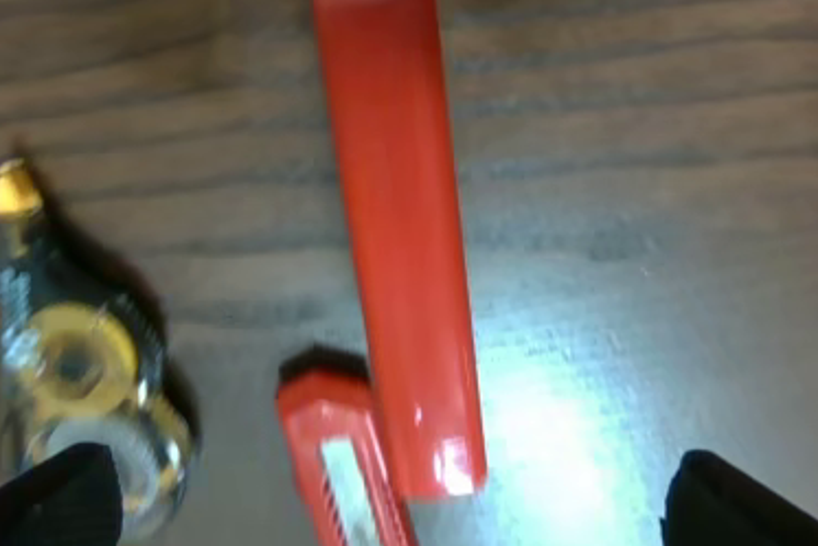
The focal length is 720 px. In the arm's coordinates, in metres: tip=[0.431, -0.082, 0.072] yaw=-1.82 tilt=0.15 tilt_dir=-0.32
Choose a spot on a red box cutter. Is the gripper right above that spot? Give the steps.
Red box cutter: at (387, 441)
Going straight down, the gripper lands at: (382, 347)
Gap right in the image ≈ 0.001 m
Gap up in the image ≈ -0.021 m
Image right, in the arm's axes = (cos(yaw), sin(yaw)) = (cos(-1.82), sin(-1.82)) = (-0.247, -0.969)
Image up, in the arm's axes = (-sin(yaw), cos(yaw)) = (0.969, -0.247)
Move = gap right × image right + gap up × image up = 0.001 × (-0.247, -0.969) + (-0.021) × (0.969, -0.247) = (-0.021, 0.004) m
Goal = tip + move = (0.431, -0.082) + (-0.021, 0.004) = (0.410, -0.078) m
Distance to move = √((-0.021)² + 0.004²) = 0.021 m
Lined up (within 0.02 m)? 0.021 ≥ 0.02, so no
